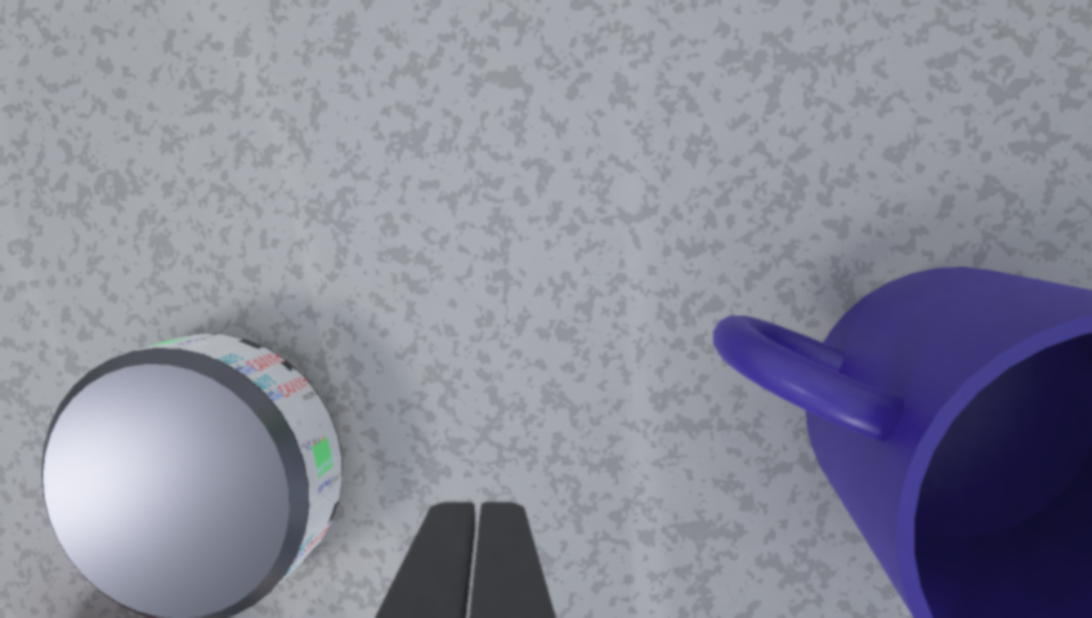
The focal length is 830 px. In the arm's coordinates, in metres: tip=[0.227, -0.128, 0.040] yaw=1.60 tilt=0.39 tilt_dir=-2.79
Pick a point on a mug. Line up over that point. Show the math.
Mug: at (990, 458)
Where the gripper would land: (572, 352)
Gap right in the picture ≈ 0.123 m
Gap up in the picture ≈ -0.028 m
Picture right, in the arm's axes = (cos(yaw), sin(yaw)) = (cos(1.60), sin(1.60)) = (-0.029, 1.000)
Picture up, in the arm's axes = (-sin(yaw), cos(yaw)) = (-1.000, -0.029)
Move = gap right × picture right + gap up × picture up = 0.123 × (-0.029, 1.000) + (-0.028) × (-1.000, -0.029) = (0.024, 0.124) m
New position = tip + move = (0.227, -0.128) + (0.024, 0.124) = (0.251, -0.004) m
Distance to move = √(0.024² + 0.124²) = 0.126 m
Lined up to begin with (within 0.02 m)? 0.126 ≥ 0.02, so no
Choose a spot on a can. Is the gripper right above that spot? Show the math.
Can: at (191, 475)
Where the gripper would land: (572, 352)
Gap right in the picture ≈ -0.107 m
Gap up in the picture ≈ -0.032 m
Picture right, in the arm's axes = (cos(yaw), sin(yaw)) = (cos(1.60), sin(1.60)) = (-0.029, 1.000)
Picture up, in the arm's axes = (-sin(yaw), cos(yaw)) = (-1.000, -0.029)
Move = gap right × picture right + gap up × picture up = -0.107 × (-0.029, 1.000) + (-0.032) × (-1.000, -0.029) = (0.035, -0.106) m
New position = tip + move = (0.227, -0.128) + (0.035, -0.106) = (0.262, -0.234) m
Distance to move = √(0.035² + (-0.106)²) = 0.112 m
Lined up (within 0.02 m)? 0.112 ≥ 0.02, so no
